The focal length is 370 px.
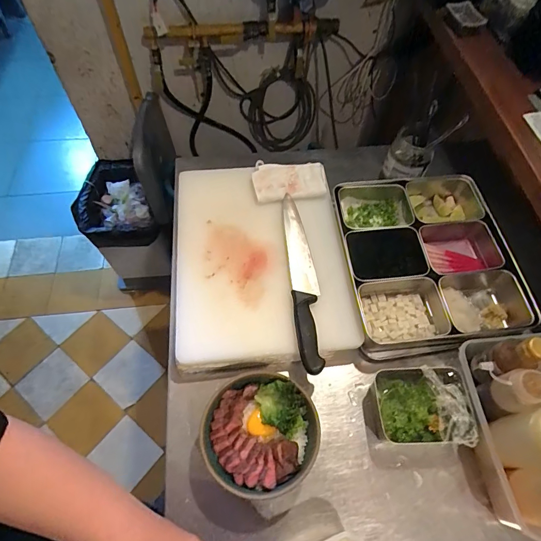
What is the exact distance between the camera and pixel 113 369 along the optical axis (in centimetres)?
152.6

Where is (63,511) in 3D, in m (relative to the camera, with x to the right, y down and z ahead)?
(-0.192, 0.223, 0.344)

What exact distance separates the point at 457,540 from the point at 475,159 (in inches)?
32.24

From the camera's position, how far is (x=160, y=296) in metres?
1.689

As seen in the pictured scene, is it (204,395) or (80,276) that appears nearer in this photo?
(204,395)

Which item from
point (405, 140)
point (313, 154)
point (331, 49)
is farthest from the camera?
point (331, 49)

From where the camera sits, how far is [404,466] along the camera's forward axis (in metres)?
0.555

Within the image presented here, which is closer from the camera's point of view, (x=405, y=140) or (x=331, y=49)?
(x=405, y=140)

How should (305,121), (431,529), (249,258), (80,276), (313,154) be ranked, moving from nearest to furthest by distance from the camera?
(431,529), (249,258), (313,154), (305,121), (80,276)

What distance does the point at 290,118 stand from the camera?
147.5cm

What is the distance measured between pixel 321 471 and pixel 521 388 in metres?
0.294

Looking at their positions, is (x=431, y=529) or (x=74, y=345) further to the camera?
(x=74, y=345)

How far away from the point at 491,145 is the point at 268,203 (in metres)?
0.593

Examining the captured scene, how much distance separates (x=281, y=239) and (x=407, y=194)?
28.8 cm

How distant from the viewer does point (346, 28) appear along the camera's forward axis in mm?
1146

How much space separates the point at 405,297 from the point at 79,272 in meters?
1.594

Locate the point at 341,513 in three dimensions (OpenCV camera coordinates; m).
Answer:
(0.101, 0.343, 0.525)

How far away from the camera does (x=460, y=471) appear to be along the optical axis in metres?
0.552

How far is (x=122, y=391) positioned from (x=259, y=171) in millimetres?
1142

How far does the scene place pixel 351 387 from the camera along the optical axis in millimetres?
608

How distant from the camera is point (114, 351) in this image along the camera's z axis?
1559 millimetres

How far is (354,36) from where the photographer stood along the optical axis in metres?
1.167

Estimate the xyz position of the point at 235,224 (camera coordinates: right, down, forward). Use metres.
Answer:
(-0.066, -0.088, 0.708)
